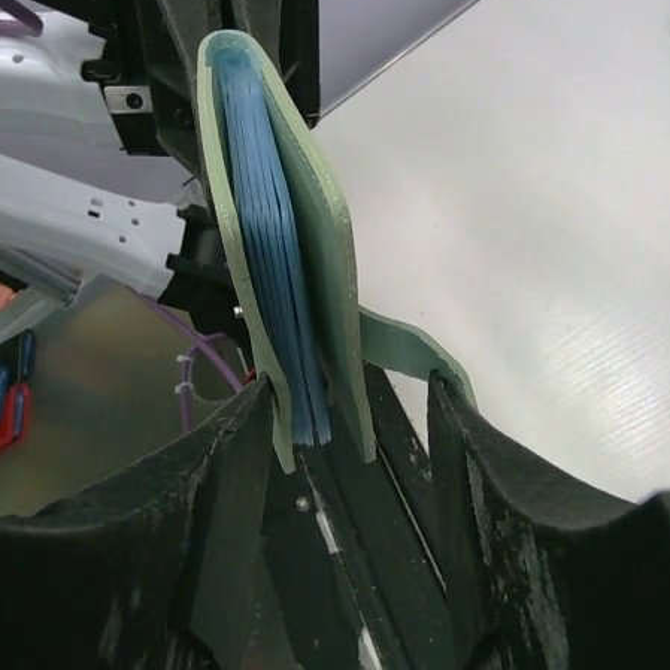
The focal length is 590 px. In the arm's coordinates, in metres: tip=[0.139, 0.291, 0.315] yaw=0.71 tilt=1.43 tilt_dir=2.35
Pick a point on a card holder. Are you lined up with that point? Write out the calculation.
Card holder: pixel (327, 273)
Where the gripper would land if lowered straight down: (350, 392)
Gap right in the image ~ 0.014 m (measured parallel to the ground, though from here the point appears left of the landing spot)
Gap up in the image ~ 0.009 m
Image right, in the arm's axes = (cos(yaw), sin(yaw)) = (cos(0.71), sin(0.71)) = (0.758, 0.652)
Image up, in the arm's axes = (-sin(yaw), cos(yaw)) = (-0.652, 0.758)
Move = gap right * image right + gap up * image up = 0.014 * (0.758, 0.652) + 0.009 * (-0.652, 0.758) = (0.005, 0.016) m
New position = tip + move = (0.139, 0.291) + (0.005, 0.016) = (0.144, 0.307) m
Distance to move = sqrt(0.005**2 + 0.016**2) = 0.017 m
Lined up (within 0.02 m)? 0.017 < 0.02, so yes
